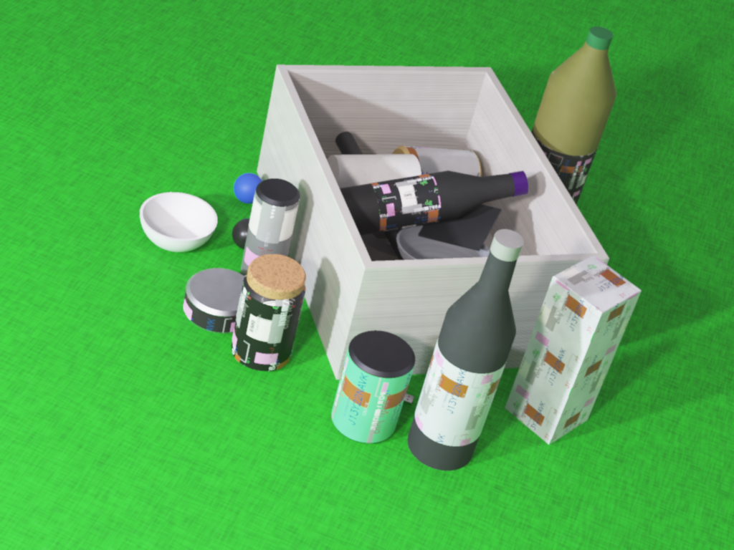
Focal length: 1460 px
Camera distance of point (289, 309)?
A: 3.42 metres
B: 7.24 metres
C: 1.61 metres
C: 1.61 metres
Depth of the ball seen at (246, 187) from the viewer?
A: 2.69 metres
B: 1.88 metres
B: 1.88 metres
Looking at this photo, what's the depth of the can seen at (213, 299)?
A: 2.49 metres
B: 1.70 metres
B: 1.70 metres
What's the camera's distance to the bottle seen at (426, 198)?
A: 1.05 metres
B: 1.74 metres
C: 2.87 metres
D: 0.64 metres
B: 1.74 metres
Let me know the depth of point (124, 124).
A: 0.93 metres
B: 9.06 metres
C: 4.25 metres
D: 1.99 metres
D: 1.99 metres
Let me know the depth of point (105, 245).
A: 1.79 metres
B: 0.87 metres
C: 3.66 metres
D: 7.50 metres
A: 1.79 metres
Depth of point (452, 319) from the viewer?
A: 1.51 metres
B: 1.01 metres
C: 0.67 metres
A: 1.51 metres
